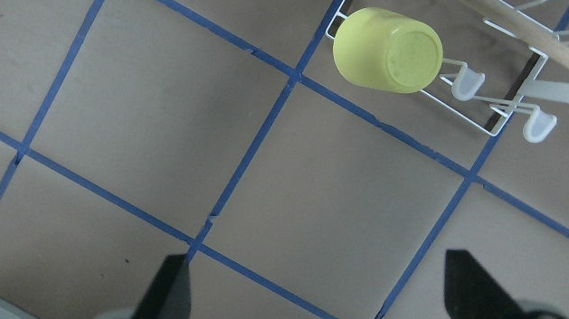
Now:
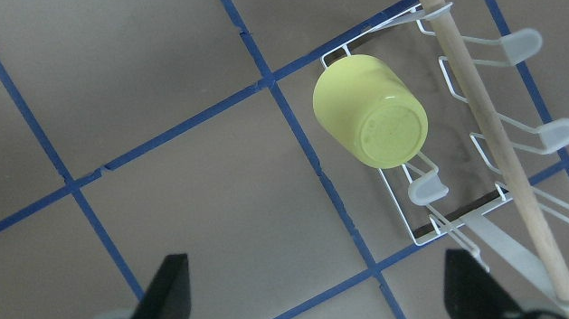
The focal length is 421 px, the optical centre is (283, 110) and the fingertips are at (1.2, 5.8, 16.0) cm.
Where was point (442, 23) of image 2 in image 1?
out of view
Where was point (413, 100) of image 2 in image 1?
[415, 22]
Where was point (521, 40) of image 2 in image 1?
out of view
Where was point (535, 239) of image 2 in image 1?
out of view
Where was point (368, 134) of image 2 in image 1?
[395, 69]
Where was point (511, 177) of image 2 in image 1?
[527, 35]
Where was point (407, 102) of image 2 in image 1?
[410, 27]
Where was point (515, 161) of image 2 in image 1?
[525, 20]
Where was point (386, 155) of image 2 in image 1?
[419, 77]
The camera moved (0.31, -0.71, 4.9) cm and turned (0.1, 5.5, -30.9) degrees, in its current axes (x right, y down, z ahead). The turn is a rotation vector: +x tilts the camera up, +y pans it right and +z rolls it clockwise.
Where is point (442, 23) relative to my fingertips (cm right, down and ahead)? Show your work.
In image 1: out of view, so can't triangulate
Depth by eye: about 26.5 cm
Right of the camera = (x - centre x) * depth / focal length = (442 - 283) * 26.5 / 421 = 10.0 cm
Down from the camera = (y - centre y) * depth / focal length = (23 - 110) * 26.5 / 421 = -5.5 cm
From the fingertips = (right, down, depth) - fingertips = (10.0, -5.5, 26.5) - (1.2, 5.8, 16.0) = (8.8, -11.3, 10.5) cm
If I closed now, would that point be between the fingertips? no
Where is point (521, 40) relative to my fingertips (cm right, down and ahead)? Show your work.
In image 1: out of view, so can't triangulate
Depth by eye: about 28.5 cm
Right of the camera = (x - centre x) * depth / focal length = (521 - 283) * 28.5 / 421 = 16.1 cm
Down from the camera = (y - centre y) * depth / focal length = (40 - 110) * 28.5 / 421 = -4.7 cm
From the fingertips = (right, down, depth) - fingertips = (16.1, -4.7, 28.5) - (1.2, 5.8, 16.0) = (14.9, -10.5, 12.5) cm
If I closed now, would that point be between the fingertips? no
